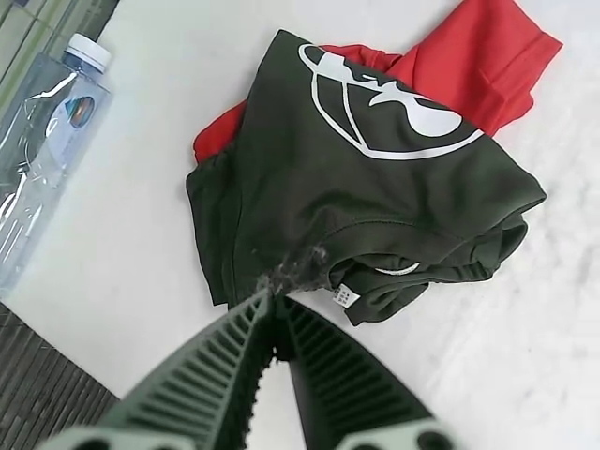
**Which is the more distant of the spot at (98, 217) and the spot at (428, 355)?**
I think the spot at (98, 217).

**Which is the more distant of the spot at (187, 298) and the spot at (543, 203)?**
I think the spot at (187, 298).

**I need the actual distance from the crumpled dark green shirt seen at (375, 187) to the red shirt seen at (487, 56), not the on-screen one. I need it in centimetres.**
~11.7 cm

**Quick one: depth of the crumpled dark green shirt seen at (375, 187)? I need it in centimetres.**
Looks like 26.8 cm.

**I want to know how far the red shirt seen at (487, 56) is from the camera. I need it in centimetres.**
Maybe 28.1 cm.

**Is the spot at (376, 309) less than 20 cm from the camera? True or false?**
False

**The spot at (414, 357) is how far from the camera? I need it in centimetres.**
The spot at (414, 357) sits about 28.6 cm away.

